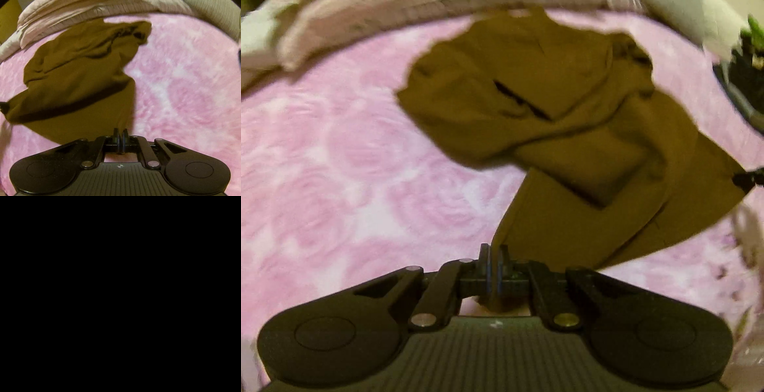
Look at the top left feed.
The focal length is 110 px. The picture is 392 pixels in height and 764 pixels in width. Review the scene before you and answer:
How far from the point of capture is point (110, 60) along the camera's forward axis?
213 millimetres

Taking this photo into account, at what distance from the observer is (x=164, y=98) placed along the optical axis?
204 millimetres

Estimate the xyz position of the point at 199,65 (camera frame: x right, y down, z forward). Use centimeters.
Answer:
(20.2, -9.6, 21.9)

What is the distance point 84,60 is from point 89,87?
102mm

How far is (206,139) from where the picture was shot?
0.15 m

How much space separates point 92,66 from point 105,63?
0.03 metres

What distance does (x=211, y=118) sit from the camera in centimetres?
16.9

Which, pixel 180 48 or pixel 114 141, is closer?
pixel 114 141

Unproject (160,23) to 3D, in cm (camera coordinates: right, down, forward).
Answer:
(14.8, -29.0, 31.1)

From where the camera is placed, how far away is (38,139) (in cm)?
18.9

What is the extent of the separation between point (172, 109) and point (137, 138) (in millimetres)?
130

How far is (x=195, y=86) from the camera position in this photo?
200 millimetres

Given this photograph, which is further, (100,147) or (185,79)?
(185,79)

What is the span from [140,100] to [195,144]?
0.14 metres

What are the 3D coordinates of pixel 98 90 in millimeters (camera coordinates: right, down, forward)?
(-35, -22, 188)

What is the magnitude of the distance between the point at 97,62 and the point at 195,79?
0.22m

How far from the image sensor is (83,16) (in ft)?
1.35

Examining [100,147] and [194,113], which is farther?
[194,113]

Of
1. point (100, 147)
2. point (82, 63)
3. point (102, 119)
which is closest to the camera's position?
point (100, 147)

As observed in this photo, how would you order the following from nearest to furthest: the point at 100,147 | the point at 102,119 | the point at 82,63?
the point at 100,147, the point at 102,119, the point at 82,63

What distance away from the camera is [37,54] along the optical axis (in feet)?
1.07

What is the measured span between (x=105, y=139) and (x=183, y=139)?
146 mm

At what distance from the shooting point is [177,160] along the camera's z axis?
0.06 m
